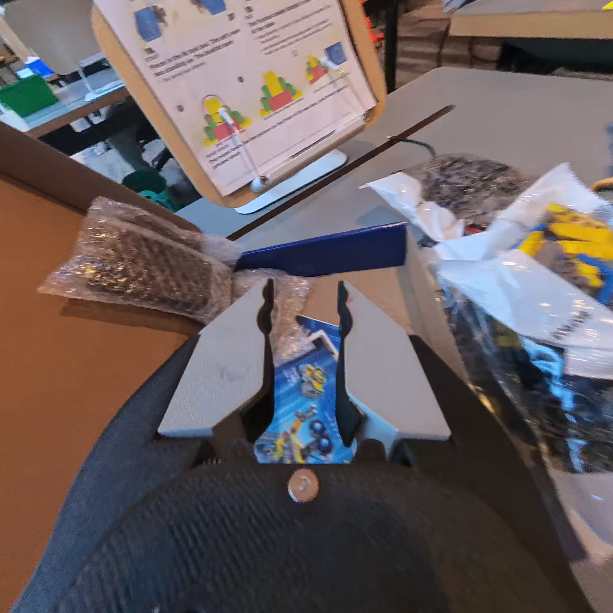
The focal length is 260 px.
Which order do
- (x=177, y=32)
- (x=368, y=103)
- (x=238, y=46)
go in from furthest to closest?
1. (x=368, y=103)
2. (x=238, y=46)
3. (x=177, y=32)

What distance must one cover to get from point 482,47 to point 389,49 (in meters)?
0.615

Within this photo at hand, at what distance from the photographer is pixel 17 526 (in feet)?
0.456

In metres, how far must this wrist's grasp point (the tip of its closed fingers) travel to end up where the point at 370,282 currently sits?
0.168

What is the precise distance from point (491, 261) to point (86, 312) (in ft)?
1.007

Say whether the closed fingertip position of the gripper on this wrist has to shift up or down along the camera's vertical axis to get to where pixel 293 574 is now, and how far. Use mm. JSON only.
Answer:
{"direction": "down", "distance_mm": 56}

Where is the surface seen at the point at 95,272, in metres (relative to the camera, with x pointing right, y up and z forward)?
(-0.157, 0.025, 0.192)

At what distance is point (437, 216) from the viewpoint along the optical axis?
29.3 cm

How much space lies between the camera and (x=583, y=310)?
0.153m

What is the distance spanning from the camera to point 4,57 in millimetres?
3843

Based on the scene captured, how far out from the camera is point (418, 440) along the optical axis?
0.202 feet

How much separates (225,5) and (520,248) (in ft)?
1.346

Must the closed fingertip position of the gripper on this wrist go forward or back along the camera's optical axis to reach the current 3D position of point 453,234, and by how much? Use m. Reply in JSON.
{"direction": "forward", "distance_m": 0.135}

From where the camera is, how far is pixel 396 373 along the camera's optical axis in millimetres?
78

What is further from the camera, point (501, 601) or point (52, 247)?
point (52, 247)

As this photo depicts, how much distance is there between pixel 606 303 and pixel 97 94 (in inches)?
65.75

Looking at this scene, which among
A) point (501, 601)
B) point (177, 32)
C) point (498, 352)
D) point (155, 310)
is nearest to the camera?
point (501, 601)

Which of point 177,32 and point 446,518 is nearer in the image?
point 446,518

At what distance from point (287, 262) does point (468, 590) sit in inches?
11.26

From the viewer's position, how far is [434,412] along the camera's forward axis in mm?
67

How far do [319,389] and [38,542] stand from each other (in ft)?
0.637

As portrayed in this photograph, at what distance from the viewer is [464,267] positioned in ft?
0.625

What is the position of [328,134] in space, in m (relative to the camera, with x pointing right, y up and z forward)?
(0.032, 0.250, 0.373)

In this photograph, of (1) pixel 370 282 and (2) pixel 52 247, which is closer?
(2) pixel 52 247

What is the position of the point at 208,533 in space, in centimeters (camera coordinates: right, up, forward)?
(-1.7, -3.9, 4.4)

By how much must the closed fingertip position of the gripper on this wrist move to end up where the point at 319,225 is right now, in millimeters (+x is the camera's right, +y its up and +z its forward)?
(19, 106, 233)

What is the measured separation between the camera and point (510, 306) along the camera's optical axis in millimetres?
167
